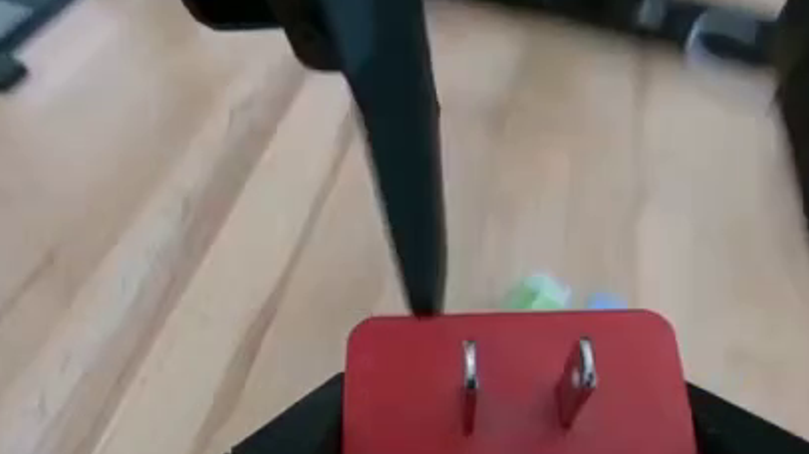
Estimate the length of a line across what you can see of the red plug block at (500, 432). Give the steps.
True span ≈ 4.2 cm
Endpoints: (344, 436), (692, 428)
Span in the image = √((692 − 344)² + (436 − 428)²) = 348 px
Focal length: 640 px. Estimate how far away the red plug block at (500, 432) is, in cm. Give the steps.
Depth = focal length × true span / span in the image = 640 × 4.2 / 348 = 7.7 cm
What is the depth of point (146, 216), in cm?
33.5
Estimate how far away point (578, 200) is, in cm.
38.6
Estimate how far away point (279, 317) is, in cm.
30.6
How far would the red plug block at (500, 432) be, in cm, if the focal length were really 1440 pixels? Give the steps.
Depth = focal length × true span / span in the image = 1440 × 4.2 / 348 = 17.4 cm
